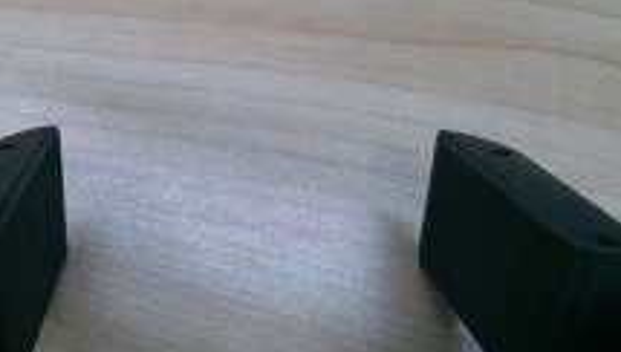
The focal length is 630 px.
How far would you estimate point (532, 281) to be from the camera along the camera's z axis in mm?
75

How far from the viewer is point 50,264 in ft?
0.281

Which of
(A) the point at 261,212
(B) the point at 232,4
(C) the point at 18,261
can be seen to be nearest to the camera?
(C) the point at 18,261

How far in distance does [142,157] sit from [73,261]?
23mm

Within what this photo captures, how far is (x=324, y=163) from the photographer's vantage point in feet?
0.382

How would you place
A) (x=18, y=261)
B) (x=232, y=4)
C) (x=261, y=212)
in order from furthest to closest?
(x=232, y=4)
(x=261, y=212)
(x=18, y=261)

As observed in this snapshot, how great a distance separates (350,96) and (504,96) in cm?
3.0

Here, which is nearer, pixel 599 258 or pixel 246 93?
pixel 599 258

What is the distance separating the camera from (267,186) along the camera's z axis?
0.112 meters

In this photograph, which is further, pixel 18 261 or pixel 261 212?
pixel 261 212

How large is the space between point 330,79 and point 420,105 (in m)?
0.018

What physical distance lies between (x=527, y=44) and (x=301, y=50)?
0.046m

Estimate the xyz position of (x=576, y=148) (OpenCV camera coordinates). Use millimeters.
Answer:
(48, -5, 126)

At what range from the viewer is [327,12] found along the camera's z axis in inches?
5.25

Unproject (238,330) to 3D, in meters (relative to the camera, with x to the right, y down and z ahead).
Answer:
(-0.012, 0.024, 0.100)

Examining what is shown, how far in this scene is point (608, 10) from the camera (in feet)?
0.475

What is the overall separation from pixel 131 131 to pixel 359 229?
0.146 ft

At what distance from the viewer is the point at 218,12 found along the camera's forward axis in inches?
5.08

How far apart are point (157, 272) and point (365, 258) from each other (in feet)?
0.114

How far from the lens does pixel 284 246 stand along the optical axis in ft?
0.353

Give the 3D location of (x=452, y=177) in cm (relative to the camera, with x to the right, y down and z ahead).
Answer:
(1.8, 0.0, 9.0)

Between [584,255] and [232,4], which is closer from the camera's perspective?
[584,255]

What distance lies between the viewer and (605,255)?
69 millimetres
